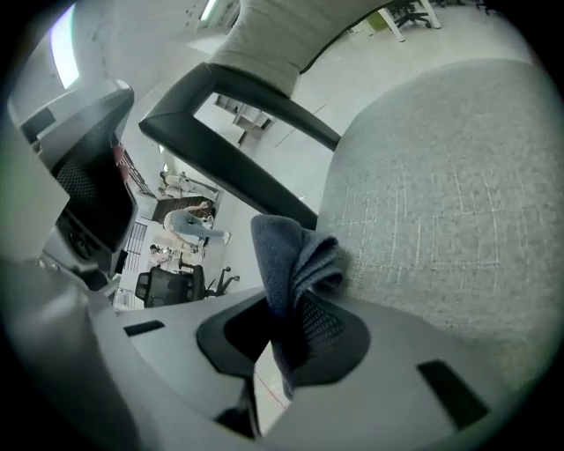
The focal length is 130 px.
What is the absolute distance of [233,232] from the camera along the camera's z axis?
1.985 meters

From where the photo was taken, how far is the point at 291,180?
114.9cm

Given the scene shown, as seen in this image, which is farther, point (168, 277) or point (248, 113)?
point (248, 113)

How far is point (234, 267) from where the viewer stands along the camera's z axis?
1.566 meters

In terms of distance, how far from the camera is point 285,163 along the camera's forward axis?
1.337m

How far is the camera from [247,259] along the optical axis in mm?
1362

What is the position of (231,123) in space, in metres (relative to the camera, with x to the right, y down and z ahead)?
(-1.353, -2.405, 2.681)

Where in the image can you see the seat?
(441, 195)

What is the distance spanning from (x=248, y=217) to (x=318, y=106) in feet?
5.179

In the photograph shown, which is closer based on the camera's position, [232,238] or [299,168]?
[299,168]

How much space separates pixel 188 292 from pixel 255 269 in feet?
3.122

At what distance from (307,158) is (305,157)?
57 millimetres

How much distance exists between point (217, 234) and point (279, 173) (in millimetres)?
1460

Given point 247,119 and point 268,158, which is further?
point 247,119

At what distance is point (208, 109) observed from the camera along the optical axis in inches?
88.96

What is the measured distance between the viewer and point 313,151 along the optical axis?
101.7cm

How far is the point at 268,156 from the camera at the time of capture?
1.861 meters

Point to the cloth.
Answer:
[295, 265]

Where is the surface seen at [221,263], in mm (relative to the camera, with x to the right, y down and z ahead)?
(-1045, 689, 1957)
